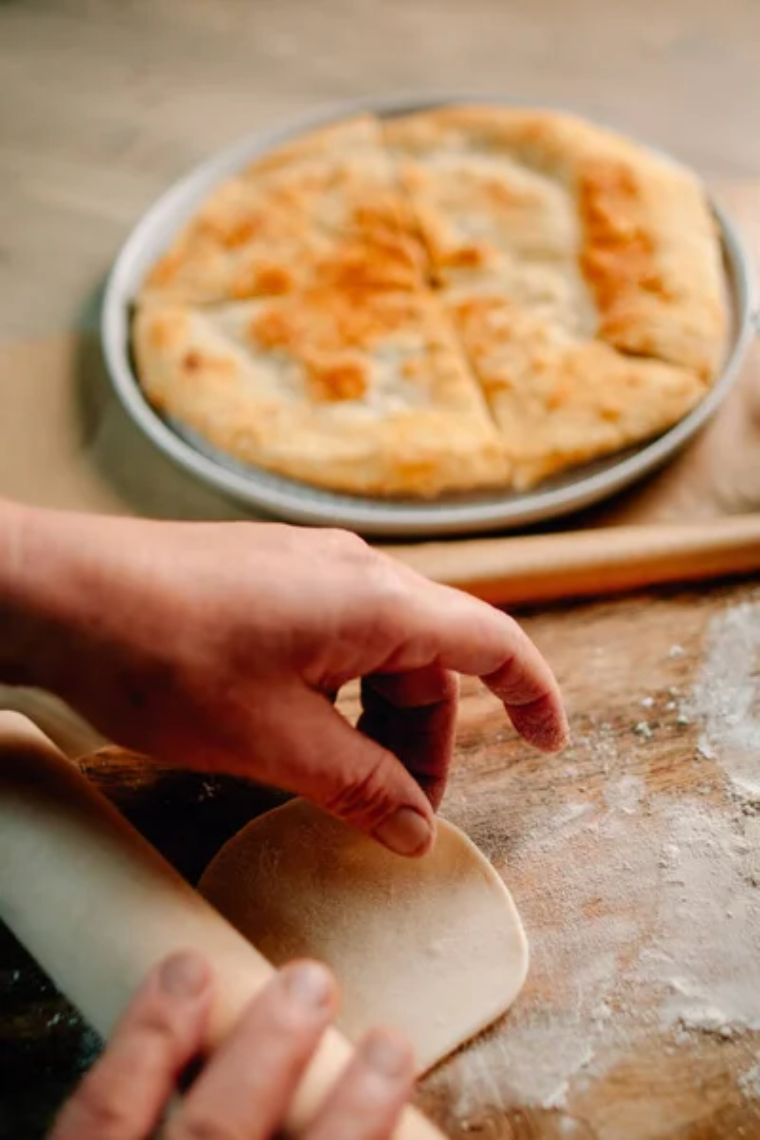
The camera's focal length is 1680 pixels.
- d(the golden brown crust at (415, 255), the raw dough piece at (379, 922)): 35.5cm
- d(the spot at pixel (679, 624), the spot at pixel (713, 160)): 33.6cm
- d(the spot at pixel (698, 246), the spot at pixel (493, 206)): 10.0cm
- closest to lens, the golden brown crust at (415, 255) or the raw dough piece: The raw dough piece
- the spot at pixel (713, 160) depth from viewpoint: 87.1cm
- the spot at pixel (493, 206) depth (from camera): 78.8cm
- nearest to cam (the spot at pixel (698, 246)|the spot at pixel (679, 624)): The spot at pixel (679, 624)
